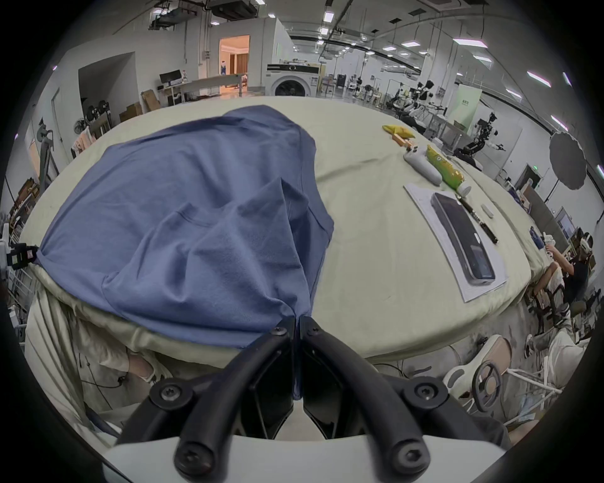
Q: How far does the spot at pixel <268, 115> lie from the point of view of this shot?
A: 375 millimeters.
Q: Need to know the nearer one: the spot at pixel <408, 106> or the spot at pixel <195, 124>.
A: The spot at pixel <195, 124>.
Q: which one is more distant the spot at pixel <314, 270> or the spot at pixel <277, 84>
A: The spot at pixel <277, 84>.
